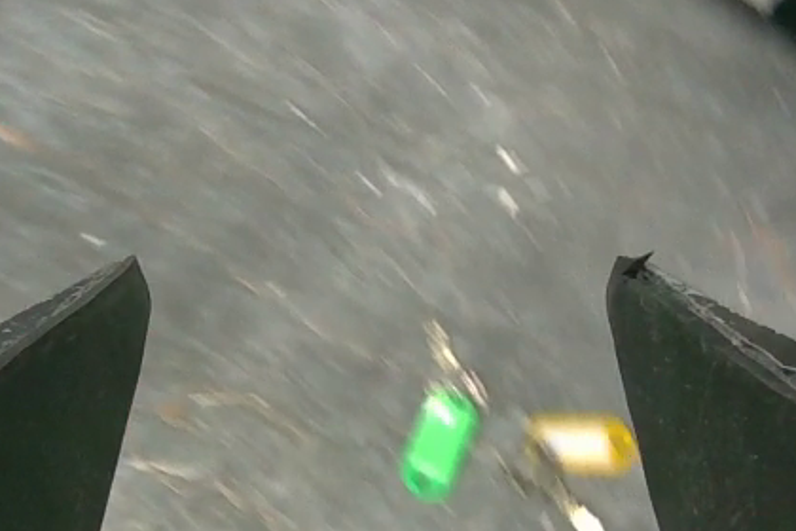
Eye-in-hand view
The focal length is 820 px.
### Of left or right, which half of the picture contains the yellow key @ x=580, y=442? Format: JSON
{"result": "right"}

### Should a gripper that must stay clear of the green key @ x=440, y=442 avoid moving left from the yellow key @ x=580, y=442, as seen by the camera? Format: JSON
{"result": "yes"}

